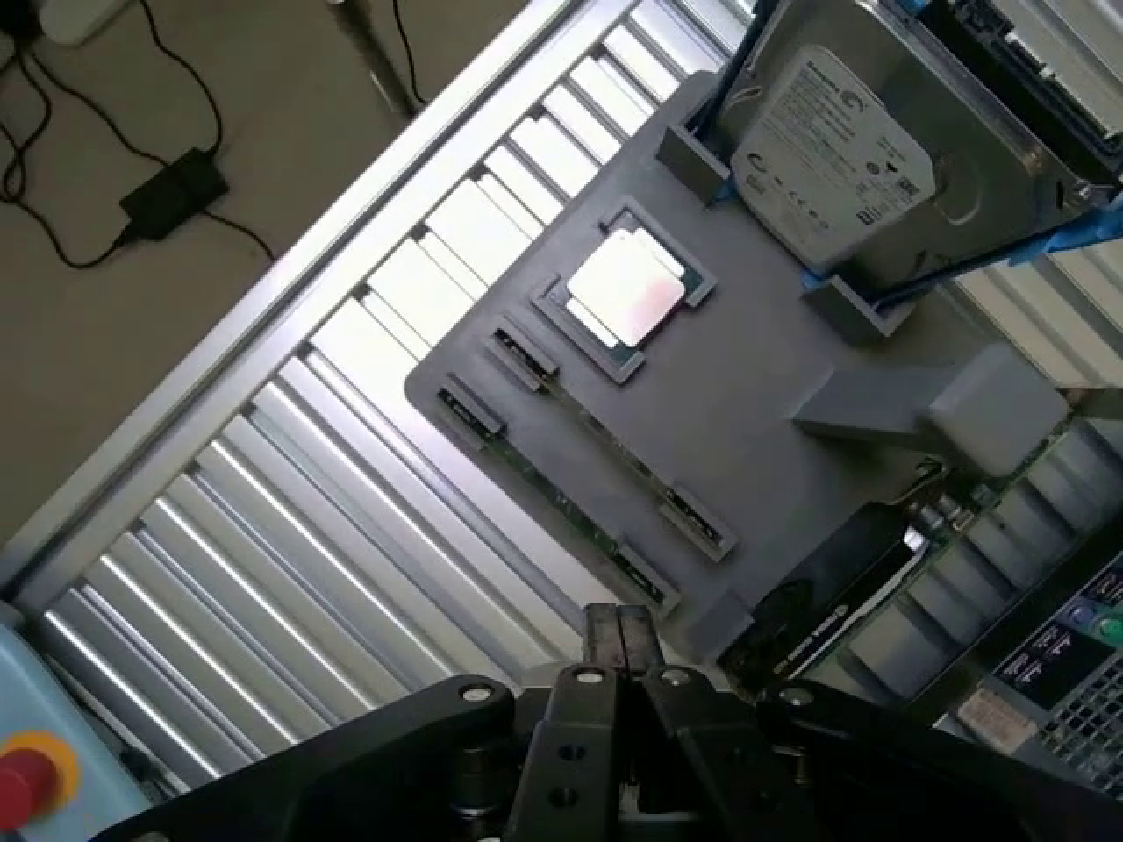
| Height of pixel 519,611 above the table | 0.0 centimeters |
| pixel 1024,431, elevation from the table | 14.8 centimeters |
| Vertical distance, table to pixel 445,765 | 23.7 centimeters |
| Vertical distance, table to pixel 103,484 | 0.0 centimeters |
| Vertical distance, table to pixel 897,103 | 13.7 centimeters |
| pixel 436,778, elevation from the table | 23.8 centimeters |
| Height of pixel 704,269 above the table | 2.0 centimeters |
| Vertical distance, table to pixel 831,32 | 13.8 centimeters |
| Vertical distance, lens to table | 33.2 centimeters |
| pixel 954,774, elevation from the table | 25.0 centimeters |
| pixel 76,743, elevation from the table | 4.4 centimeters |
